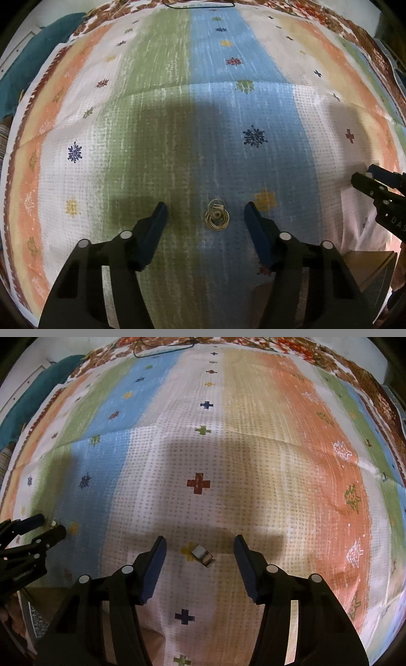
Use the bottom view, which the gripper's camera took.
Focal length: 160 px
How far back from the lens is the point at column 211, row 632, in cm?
9.5 cm
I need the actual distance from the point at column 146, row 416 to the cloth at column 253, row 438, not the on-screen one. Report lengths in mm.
136 mm
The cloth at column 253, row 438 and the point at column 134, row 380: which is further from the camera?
The point at column 134, row 380
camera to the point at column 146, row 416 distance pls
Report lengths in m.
0.171 m
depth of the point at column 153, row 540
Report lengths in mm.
123 mm
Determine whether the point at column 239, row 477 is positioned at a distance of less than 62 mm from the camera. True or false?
False
